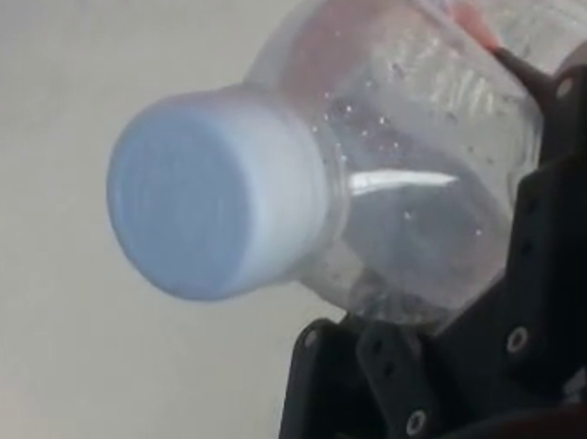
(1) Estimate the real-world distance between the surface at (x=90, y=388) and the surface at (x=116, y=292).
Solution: 70mm
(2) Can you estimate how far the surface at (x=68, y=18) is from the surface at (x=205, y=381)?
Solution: 256mm
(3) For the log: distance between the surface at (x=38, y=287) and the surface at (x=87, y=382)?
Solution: 81mm
